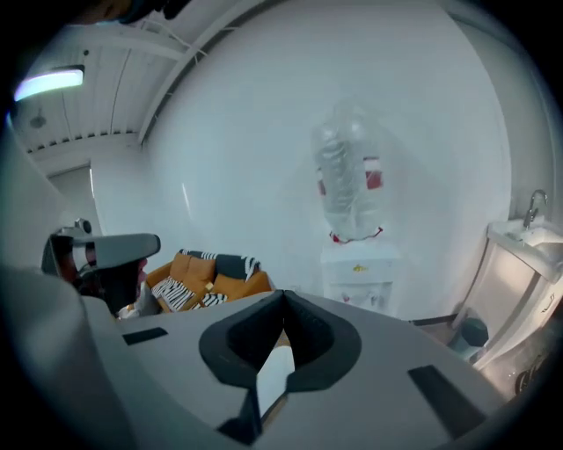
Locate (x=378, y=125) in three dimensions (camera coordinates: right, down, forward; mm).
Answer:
(435, -459, 443)

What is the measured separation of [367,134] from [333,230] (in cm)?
37.2

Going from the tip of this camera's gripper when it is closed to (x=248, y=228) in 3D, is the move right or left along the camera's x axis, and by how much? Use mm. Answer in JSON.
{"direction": "left", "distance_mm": 259}

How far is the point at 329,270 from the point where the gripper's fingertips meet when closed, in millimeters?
410

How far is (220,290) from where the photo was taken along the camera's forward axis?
1020 millimetres

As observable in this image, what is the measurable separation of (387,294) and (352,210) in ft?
1.222

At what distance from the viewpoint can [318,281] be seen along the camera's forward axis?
33.62 inches

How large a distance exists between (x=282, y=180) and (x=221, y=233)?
77.6 centimetres

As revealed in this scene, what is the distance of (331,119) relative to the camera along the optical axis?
379 mm

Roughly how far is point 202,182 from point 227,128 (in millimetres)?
534

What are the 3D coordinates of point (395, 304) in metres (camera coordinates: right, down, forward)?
(0.473, 0.335, 0.413)

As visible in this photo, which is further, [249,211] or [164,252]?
[164,252]

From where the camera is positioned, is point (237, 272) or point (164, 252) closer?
point (237, 272)

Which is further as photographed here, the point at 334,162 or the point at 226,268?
the point at 226,268

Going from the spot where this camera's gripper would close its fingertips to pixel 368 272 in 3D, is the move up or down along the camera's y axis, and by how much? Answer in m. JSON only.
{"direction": "down", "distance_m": 0.110}

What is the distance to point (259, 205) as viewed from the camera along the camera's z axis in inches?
34.52

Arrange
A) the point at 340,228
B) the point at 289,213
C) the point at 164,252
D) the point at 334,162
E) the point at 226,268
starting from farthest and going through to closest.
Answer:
the point at 164,252
the point at 226,268
the point at 289,213
the point at 340,228
the point at 334,162

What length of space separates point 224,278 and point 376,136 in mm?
1365

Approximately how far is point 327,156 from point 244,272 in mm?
981

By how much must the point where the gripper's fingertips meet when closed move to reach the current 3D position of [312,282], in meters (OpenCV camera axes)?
(0.212, 0.348, 0.772)

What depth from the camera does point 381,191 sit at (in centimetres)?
38.3

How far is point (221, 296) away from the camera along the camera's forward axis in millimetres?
989

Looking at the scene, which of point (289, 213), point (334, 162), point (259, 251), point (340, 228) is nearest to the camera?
point (334, 162)

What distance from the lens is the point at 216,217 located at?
1120 mm

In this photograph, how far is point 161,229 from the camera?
2013 millimetres

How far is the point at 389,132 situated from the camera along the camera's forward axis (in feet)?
1.419

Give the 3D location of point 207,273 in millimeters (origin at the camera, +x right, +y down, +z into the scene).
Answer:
(-737, 467, 1140)
